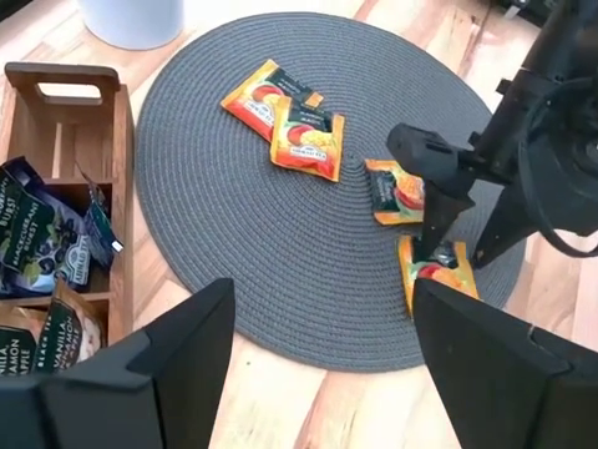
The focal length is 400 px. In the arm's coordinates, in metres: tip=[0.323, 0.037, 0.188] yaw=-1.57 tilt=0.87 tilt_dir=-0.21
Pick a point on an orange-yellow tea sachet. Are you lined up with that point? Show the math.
Orange-yellow tea sachet: pixel (307, 130)
Going straight down, the gripper lands at: (238, 388)
Error right in the image ≈ 0.045 m
Error up in the image ≈ 0.216 m
Image right, in the arm's axes = (cos(yaw), sin(yaw)) = (cos(-1.57), sin(-1.57)) = (0.001, -1.000)
Image up, in the arm's axes = (-sin(yaw), cos(yaw)) = (1.000, 0.001)
Move = error right × image right + error up × image up = 0.045 × (0.001, -1.000) + 0.216 × (1.000, 0.001) = (0.216, -0.045) m
Target = tip + move = (0.323, 0.037) + (0.216, -0.045) = (0.539, -0.008) m
Distance to move = √(0.216² + (-0.045)²) = 0.221 m
Lined up (within 0.02 m)? 0.221 ≥ 0.02, so no
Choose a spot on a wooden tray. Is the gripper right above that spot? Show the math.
Wooden tray: pixel (66, 131)
Going straight down, the gripper lands at: (238, 388)
Error right in the image ≈ -0.145 m
Error up in the image ≈ 0.174 m
Image right, in the arm's axes = (cos(yaw), sin(yaw)) = (cos(-1.57), sin(-1.57)) = (0.001, -1.000)
Image up, in the arm's axes = (-sin(yaw), cos(yaw)) = (1.000, 0.001)
Move = error right × image right + error up × image up = -0.145 × (0.001, -1.000) + 0.174 × (1.000, 0.001) = (0.174, 0.145) m
Target = tip + move = (0.323, 0.037) + (0.174, 0.145) = (0.497, 0.182) m
Distance to move = √(0.174² + 0.145²) = 0.226 m
Lined up (within 0.02 m)? 0.226 ≥ 0.02, so no
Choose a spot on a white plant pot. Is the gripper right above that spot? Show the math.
White plant pot: pixel (135, 24)
Going straight down, the gripper lands at: (238, 388)
Error right in the image ≈ -0.114 m
Error up in the image ≈ 0.285 m
Image right, in the arm's axes = (cos(yaw), sin(yaw)) = (cos(-1.57), sin(-1.57)) = (0.001, -1.000)
Image up, in the arm's axes = (-sin(yaw), cos(yaw)) = (1.000, 0.001)
Move = error right × image right + error up × image up = -0.114 × (0.001, -1.000) + 0.285 × (1.000, 0.001) = (0.285, 0.114) m
Target = tip + move = (0.323, 0.037) + (0.285, 0.114) = (0.608, 0.151) m
Distance to move = √(0.285² + 0.114²) = 0.307 m
Lined up (within 0.02 m)? 0.307 ≥ 0.02, so no
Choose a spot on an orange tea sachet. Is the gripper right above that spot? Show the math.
Orange tea sachet: pixel (445, 267)
Going straight down, the gripper lands at: (238, 388)
Error right in the image ≈ 0.164 m
Error up in the image ≈ 0.097 m
Image right, in the arm's axes = (cos(yaw), sin(yaw)) = (cos(-1.57), sin(-1.57)) = (0.001, -1.000)
Image up, in the arm's axes = (-sin(yaw), cos(yaw)) = (1.000, 0.001)
Move = error right × image right + error up × image up = 0.164 × (0.001, -1.000) + 0.097 × (1.000, 0.001) = (0.097, -0.164) m
Target = tip + move = (0.323, 0.037) + (0.097, -0.164) = (0.420, -0.127) m
Distance to move = √(0.097² + (-0.164)²) = 0.191 m
Lined up (within 0.02 m)? 0.191 ≥ 0.02, so no
